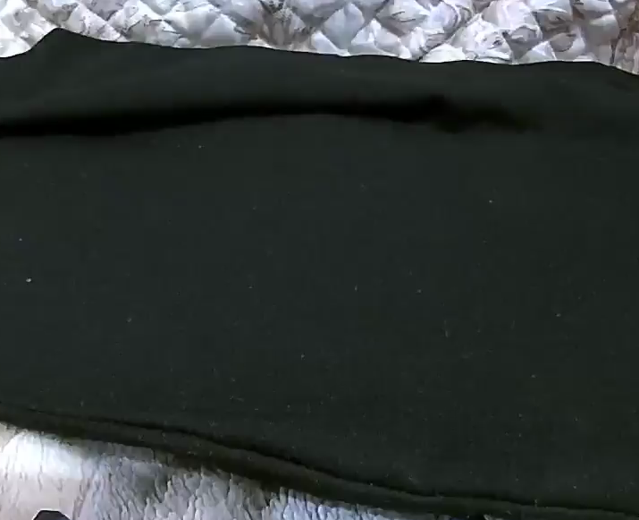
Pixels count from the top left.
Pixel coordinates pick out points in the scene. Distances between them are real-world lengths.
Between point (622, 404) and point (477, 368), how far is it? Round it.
Roughly 4 cm in a straight line.
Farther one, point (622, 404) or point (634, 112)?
Point (634, 112) is more distant.
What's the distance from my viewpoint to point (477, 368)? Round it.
12 cm from the camera.
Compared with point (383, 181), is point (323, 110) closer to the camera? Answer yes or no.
No.
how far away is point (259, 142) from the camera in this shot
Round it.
Point (259, 142) sits about 21 cm away.
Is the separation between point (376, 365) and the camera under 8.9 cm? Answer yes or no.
No.
